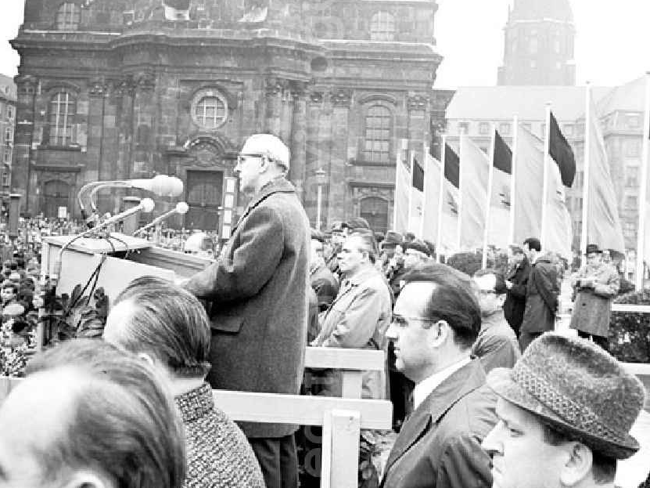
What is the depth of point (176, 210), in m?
6.512
